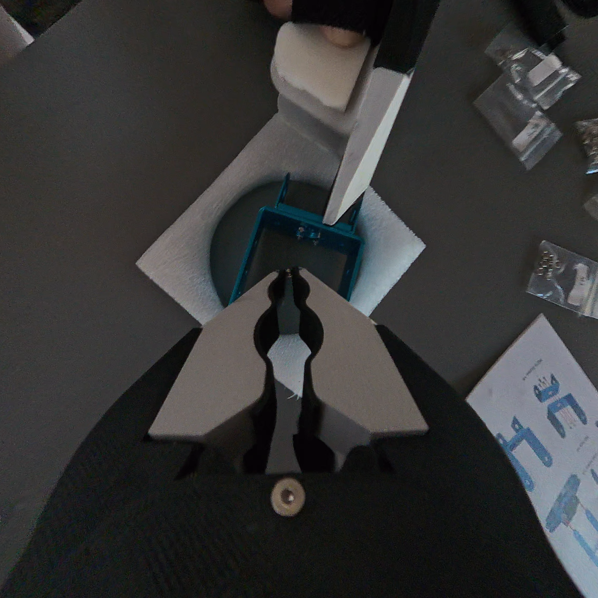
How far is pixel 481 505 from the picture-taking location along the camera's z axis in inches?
2.12

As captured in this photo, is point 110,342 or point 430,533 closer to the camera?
point 430,533

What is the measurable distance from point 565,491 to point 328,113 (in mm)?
290

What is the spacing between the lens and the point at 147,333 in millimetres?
156

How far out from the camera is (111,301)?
15.2 cm

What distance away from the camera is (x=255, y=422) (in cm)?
7.0

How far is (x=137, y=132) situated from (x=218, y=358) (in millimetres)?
146

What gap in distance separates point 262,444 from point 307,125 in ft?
0.59

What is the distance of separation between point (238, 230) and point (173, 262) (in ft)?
0.13

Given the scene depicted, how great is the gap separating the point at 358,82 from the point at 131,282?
0.15 metres

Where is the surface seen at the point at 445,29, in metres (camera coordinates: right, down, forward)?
(0.097, -0.180, 0.193)

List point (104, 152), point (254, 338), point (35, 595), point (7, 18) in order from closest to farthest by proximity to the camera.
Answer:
point (35, 595) → point (254, 338) → point (104, 152) → point (7, 18)

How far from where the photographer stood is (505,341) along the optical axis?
0.20 metres

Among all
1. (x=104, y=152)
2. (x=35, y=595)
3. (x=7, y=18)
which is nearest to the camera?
(x=35, y=595)

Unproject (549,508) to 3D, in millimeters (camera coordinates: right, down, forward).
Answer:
(170, 143, 202)

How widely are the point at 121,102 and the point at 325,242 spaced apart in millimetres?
135

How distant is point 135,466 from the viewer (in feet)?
0.19

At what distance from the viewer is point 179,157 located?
0.16 metres

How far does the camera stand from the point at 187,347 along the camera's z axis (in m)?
0.09

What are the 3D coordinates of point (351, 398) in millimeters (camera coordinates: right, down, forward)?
(13, 25, 73)

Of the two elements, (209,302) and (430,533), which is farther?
(209,302)

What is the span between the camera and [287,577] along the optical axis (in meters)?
0.04

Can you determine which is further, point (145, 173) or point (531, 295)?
point (531, 295)
